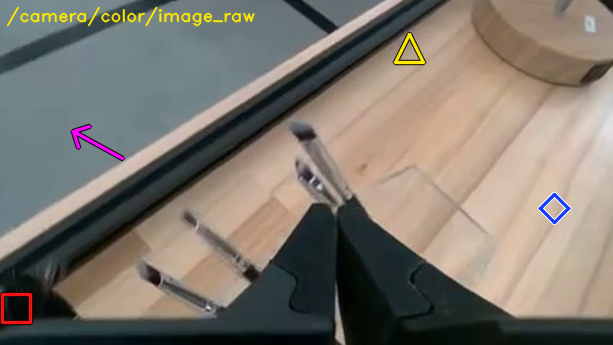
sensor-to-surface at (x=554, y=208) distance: 34.7 centimetres
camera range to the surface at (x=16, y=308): 21.6 centimetres
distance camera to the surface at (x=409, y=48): 41.7 centimetres
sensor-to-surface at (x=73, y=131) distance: 127.2 centimetres
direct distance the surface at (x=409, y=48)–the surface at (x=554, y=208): 17.7 centimetres
